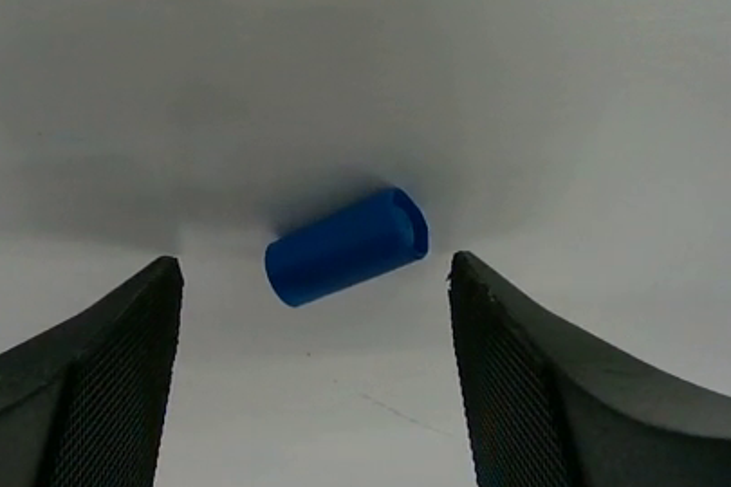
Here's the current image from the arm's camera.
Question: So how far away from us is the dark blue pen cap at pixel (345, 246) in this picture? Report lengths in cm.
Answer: 14.0

